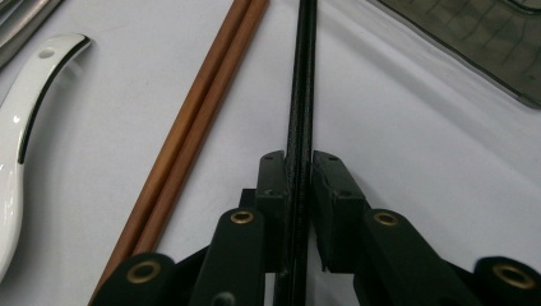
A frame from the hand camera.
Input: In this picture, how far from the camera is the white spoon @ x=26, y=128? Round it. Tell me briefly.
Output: 11 centimeters.
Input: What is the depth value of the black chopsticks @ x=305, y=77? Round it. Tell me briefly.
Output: About 12 centimeters from the camera.
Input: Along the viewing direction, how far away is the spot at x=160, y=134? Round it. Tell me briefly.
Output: 12 centimeters.
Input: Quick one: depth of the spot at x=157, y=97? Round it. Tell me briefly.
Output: Approximately 12 centimeters.
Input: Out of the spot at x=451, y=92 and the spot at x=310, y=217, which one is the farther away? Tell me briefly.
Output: Looks like the spot at x=451, y=92.
